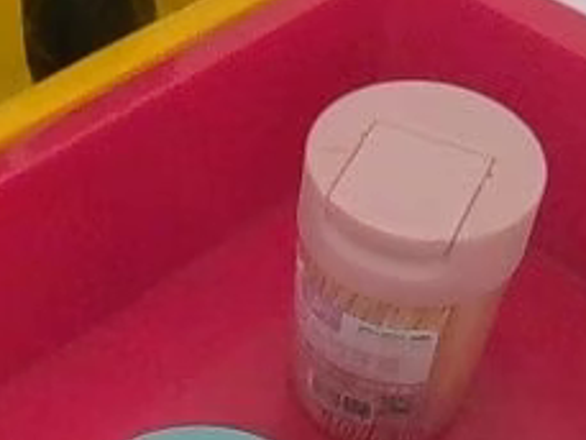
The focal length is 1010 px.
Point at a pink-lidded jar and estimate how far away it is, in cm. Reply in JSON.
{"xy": [423, 175], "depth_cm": 20.6}
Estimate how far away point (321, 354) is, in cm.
24.0
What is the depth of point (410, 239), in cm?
19.6
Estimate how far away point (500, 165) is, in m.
0.205
